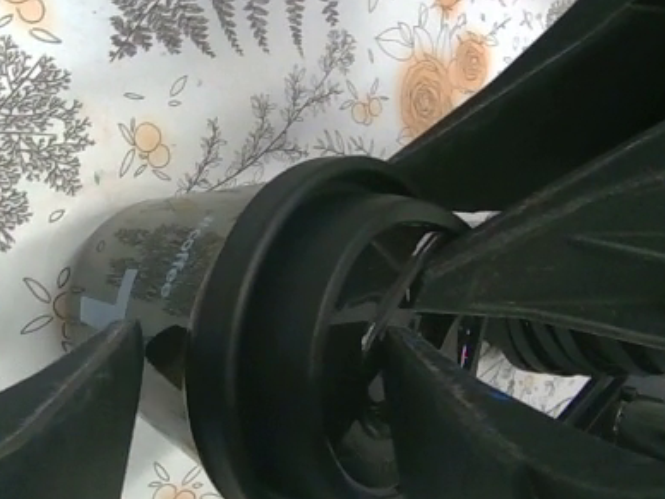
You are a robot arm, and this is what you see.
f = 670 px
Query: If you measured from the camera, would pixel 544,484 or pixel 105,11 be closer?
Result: Pixel 544,484.
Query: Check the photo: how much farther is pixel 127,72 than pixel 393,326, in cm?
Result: 6.7 cm.
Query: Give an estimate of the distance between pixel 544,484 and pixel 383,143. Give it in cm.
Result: 25.0 cm.
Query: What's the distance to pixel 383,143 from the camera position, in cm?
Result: 30.6 cm.
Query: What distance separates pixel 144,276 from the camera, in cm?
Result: 16.8 cm.
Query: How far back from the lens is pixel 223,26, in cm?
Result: 24.0 cm.
